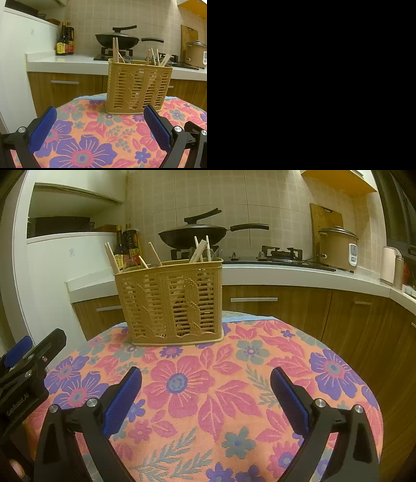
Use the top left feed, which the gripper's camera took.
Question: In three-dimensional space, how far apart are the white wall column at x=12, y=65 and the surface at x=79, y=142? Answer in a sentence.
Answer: My estimate is 43.4 centimeters.

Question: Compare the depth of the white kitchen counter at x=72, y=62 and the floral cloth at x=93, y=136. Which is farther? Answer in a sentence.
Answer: The white kitchen counter is the farther one.

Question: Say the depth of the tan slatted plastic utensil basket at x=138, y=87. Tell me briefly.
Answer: 27.6 centimeters from the camera.

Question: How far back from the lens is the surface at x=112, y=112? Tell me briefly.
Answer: About 30.4 centimeters.

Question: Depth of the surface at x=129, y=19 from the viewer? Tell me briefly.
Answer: Around 91.0 centimeters.

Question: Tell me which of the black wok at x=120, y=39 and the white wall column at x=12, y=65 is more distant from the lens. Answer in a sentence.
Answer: The black wok is more distant.

